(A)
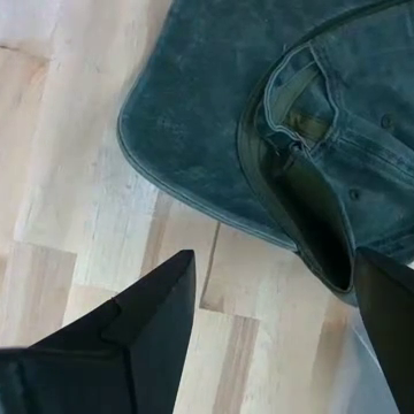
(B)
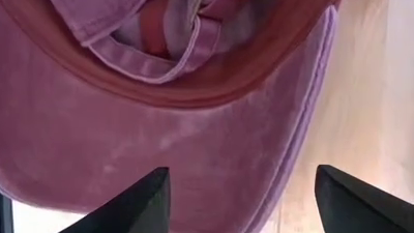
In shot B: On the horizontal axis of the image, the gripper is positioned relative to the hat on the right.
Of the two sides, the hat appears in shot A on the right.
